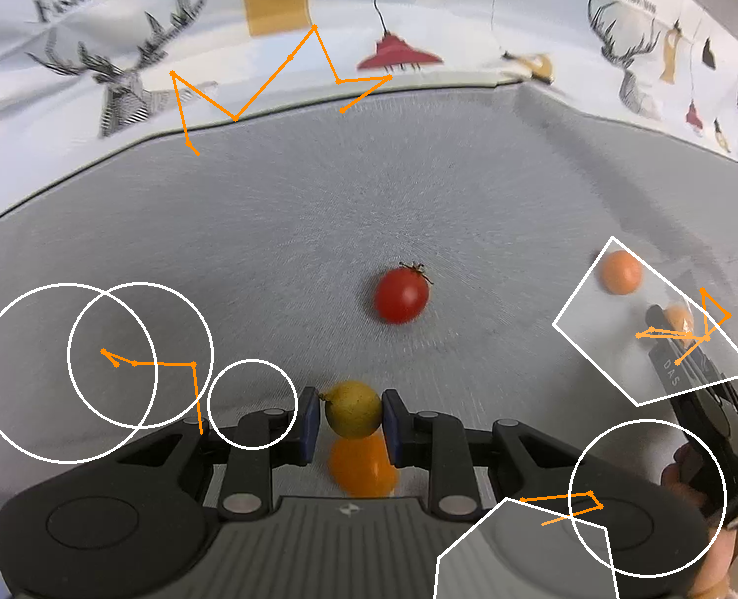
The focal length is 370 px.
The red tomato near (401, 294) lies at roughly 19.8 cm from the camera.
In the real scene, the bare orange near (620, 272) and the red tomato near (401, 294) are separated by 18.4 cm, point to point.
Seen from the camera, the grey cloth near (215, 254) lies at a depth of 20.7 cm.
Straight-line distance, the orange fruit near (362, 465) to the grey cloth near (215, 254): 14.6 cm.
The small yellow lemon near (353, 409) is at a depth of 12.8 cm.
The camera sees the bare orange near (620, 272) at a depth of 23.6 cm.
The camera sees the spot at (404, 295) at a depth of 19.8 cm.
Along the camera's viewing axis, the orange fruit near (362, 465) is 16.4 cm out.
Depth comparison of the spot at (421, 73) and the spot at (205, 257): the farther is the spot at (421, 73).
